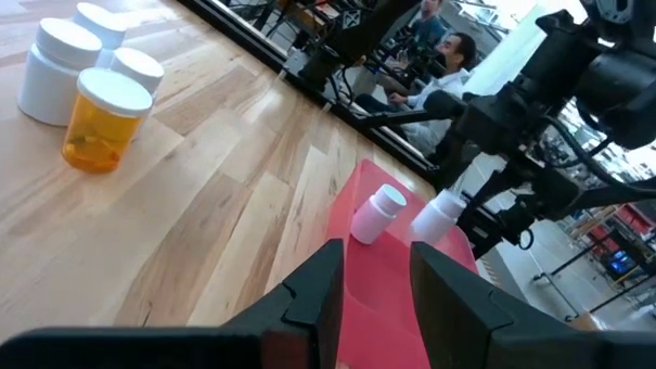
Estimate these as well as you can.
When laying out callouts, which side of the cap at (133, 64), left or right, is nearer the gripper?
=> Right.
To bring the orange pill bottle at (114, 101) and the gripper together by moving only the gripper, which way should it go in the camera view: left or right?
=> Left.
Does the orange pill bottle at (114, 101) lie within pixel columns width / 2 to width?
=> No.
